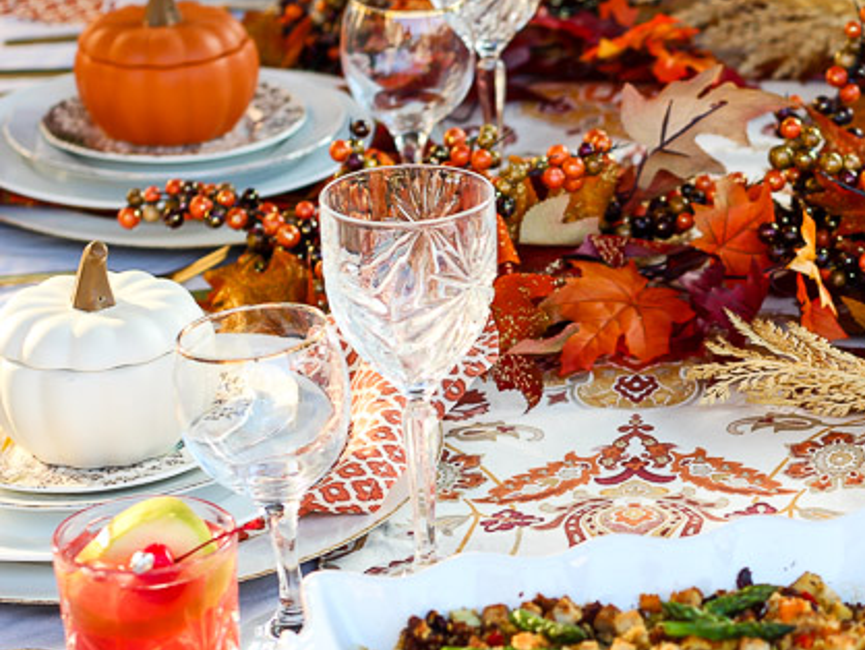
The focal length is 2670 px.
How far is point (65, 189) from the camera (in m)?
1.72
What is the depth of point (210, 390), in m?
1.19
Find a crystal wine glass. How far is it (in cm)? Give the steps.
Pixel: (410, 290)
Edge pixels: (406, 166), (427, 564)
Apparent size = sqrt((427 - 406)^2 + (564 - 166)^2) = 399 px
Real size ≈ 18.9 cm
Distance = focal length * real size / apparent size = 2670 * 18.9 / 399 = 126.5 cm
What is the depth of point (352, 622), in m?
1.15
